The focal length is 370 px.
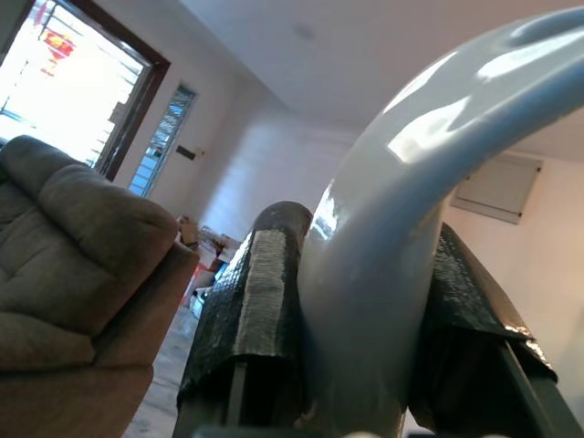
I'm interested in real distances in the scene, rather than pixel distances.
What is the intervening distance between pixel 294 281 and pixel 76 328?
3.410ft

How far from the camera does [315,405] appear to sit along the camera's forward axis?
0.209 feet

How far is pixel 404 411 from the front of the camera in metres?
0.066

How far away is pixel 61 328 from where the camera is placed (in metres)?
0.905

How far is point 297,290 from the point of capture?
2.53 inches

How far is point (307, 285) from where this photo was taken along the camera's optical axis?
61mm

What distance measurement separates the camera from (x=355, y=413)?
2.49 inches

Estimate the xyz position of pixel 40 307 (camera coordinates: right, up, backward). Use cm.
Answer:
(-61.9, -22.8, -91.2)

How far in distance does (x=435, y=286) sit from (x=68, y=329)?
105.7 cm

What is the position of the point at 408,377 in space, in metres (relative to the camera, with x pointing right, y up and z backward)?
(0.020, -0.028, -0.063)

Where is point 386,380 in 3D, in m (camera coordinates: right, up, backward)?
(0.015, -0.027, -0.061)

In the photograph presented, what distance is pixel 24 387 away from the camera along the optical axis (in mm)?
835

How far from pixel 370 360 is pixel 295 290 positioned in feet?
0.054

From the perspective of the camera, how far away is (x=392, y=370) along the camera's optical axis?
0.200 ft

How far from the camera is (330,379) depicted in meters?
0.061

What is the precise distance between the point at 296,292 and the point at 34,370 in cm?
102.9
